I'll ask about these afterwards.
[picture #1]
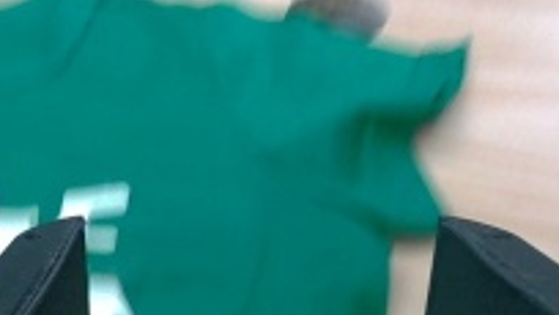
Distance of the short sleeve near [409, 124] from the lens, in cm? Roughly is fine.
Somewhere near 25 centimetres.
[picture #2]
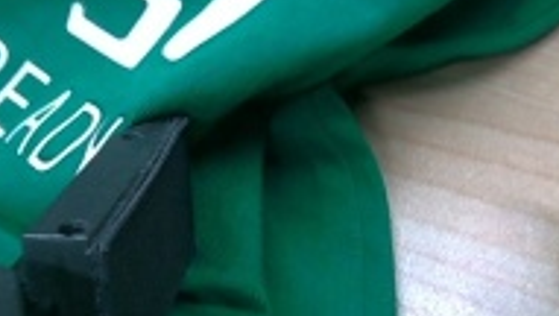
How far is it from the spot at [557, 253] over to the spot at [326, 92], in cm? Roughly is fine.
Just about 5 centimetres.
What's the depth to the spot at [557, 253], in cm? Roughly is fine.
Its depth is about 11 centimetres.
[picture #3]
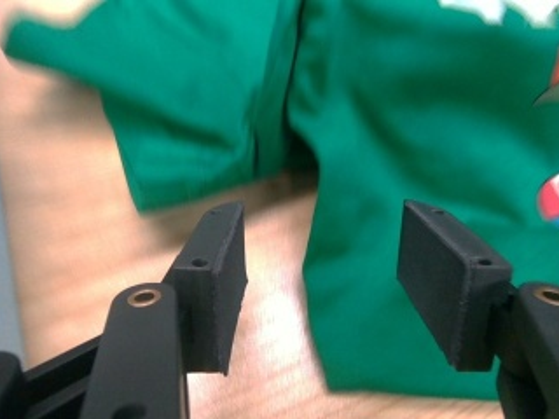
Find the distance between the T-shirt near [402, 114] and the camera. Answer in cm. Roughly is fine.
15 centimetres, roughly.
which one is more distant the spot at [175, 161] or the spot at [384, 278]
I'd go with the spot at [175, 161].
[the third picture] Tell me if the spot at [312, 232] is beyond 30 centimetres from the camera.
No
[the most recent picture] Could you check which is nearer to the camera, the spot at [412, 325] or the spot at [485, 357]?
Pretty sure it's the spot at [485, 357].
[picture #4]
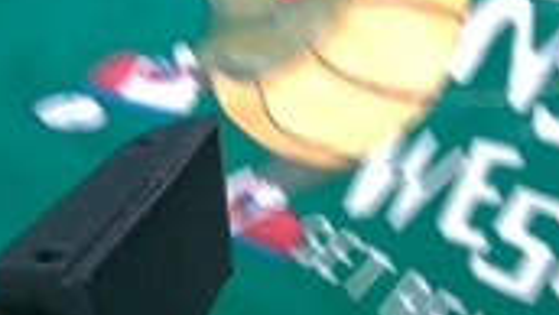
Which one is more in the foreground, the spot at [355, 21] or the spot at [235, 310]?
The closer one is the spot at [235, 310].
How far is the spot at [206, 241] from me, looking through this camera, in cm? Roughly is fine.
Roughly 9 centimetres from the viewpoint.
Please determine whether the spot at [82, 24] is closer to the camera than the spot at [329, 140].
No
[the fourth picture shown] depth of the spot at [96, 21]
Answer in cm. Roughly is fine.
Looks like 25 centimetres.
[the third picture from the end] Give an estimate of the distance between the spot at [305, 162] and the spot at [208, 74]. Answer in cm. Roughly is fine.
~2 centimetres
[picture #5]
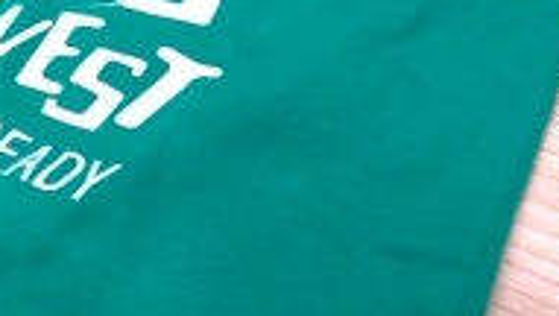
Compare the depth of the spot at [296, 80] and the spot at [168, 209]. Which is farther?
The spot at [296, 80] is farther.
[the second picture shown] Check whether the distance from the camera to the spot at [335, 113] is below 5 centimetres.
No
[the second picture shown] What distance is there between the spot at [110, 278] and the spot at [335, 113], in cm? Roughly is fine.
I get 5 centimetres.
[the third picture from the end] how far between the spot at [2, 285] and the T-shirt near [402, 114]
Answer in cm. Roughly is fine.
Approximately 15 centimetres.
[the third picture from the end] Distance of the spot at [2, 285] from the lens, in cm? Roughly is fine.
Looks like 12 centimetres.
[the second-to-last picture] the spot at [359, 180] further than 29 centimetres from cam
No
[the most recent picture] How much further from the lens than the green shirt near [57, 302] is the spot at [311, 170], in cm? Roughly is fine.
The spot at [311, 170] is 3 centimetres farther back.
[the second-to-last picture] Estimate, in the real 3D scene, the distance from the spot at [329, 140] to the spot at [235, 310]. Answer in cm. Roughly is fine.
I'd say 5 centimetres.
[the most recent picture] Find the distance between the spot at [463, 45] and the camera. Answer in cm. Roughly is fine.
I'd estimate 18 centimetres.
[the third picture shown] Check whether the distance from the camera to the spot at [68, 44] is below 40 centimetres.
Yes
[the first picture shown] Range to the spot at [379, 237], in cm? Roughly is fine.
Maybe 21 centimetres.
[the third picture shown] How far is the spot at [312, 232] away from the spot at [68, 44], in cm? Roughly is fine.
They're about 14 centimetres apart.
